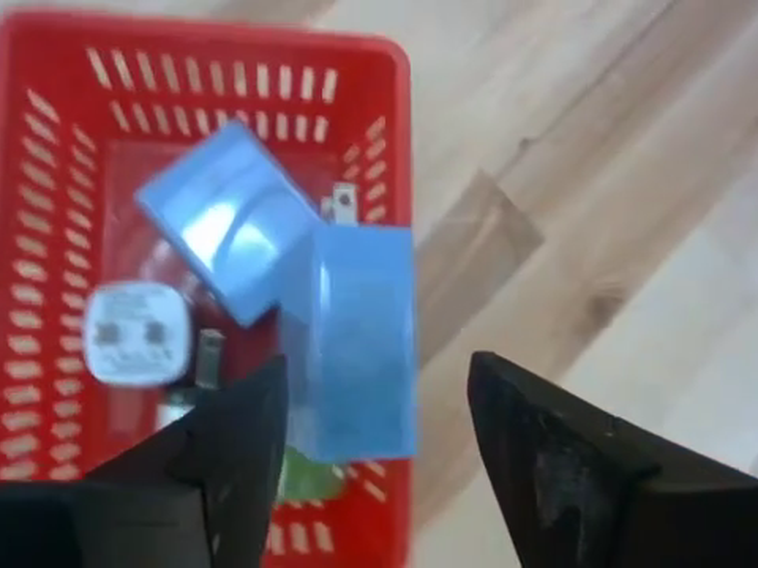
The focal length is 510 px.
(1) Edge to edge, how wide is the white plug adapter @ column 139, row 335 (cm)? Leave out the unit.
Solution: 3.1
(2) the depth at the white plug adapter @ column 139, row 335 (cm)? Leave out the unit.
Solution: 14.9
